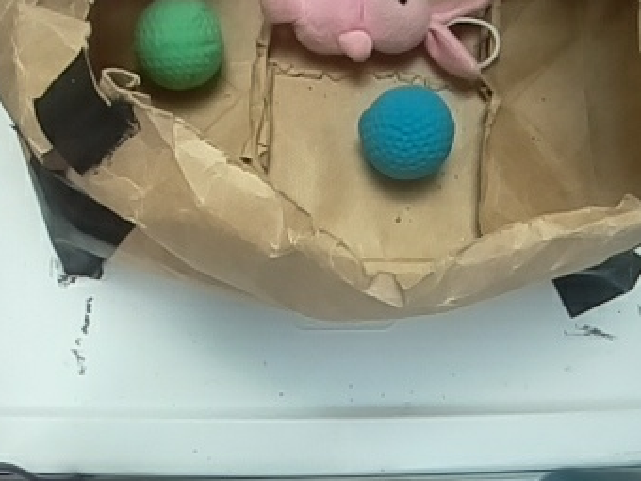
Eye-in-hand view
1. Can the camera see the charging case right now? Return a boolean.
False
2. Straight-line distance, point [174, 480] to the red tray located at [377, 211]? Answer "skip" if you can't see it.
skip
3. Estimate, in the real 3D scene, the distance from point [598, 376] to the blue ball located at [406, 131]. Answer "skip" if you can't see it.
About 14.4 cm
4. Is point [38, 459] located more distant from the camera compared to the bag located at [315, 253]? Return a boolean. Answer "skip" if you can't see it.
True
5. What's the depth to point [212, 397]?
About 27.9 cm
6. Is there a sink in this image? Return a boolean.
False
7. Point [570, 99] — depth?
About 31.4 cm
